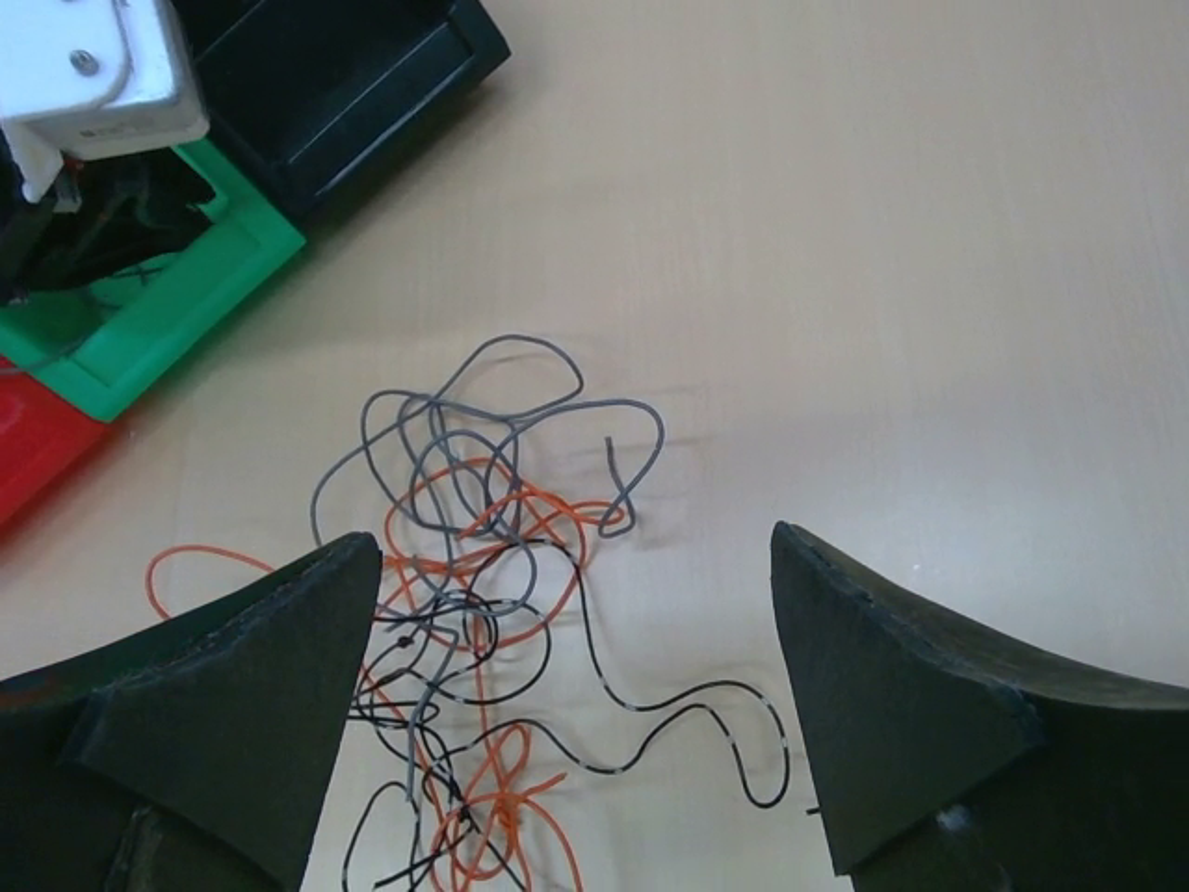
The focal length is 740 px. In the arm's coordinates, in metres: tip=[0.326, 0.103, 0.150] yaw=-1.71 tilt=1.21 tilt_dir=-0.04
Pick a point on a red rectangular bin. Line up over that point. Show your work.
Red rectangular bin: pixel (47, 435)
Spot straight below the gripper: (672, 611)
Error right in the picture ≈ -0.258 m
Error up in the picture ≈ 0.078 m
Picture right, in the arm's axes = (cos(yaw), sin(yaw)) = (cos(-1.71), sin(-1.71)) = (-0.139, -0.990)
Picture up, in the arm's axes = (-sin(yaw), cos(yaw)) = (0.990, -0.139)
Move = error right × picture right + error up × picture up = -0.258 × (-0.139, -0.990) + 0.078 × (0.990, -0.139) = (0.113, 0.245) m
New position = tip + move = (0.326, 0.103) + (0.113, 0.245) = (0.439, 0.348) m
Length of the move = √(0.113² + 0.245²) = 0.270 m
Lined up before the move (within 0.02 m)? 0.270 ≥ 0.02, so no
